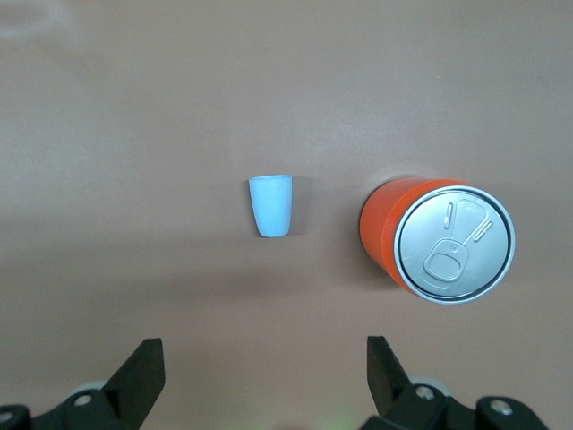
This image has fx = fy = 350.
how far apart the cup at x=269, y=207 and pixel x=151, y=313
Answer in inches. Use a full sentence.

The actual distance between the cup at x=269, y=207 and pixel x=151, y=313 is close to 13.4 in.

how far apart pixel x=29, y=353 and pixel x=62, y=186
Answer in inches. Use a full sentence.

The actual distance between pixel x=29, y=353 and pixel x=62, y=186 is close to 14.2 in.

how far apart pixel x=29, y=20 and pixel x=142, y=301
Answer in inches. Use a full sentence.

The actual distance between pixel x=29, y=20 and pixel x=142, y=301 is close to 22.5 in.

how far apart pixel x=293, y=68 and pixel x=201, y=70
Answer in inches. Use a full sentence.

The actual distance between pixel x=293, y=68 and pixel x=201, y=70 is close to 6.7 in.

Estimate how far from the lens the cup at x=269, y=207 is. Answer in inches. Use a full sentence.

In this image, the depth of the cup at x=269, y=207 is roughly 24.1 in.

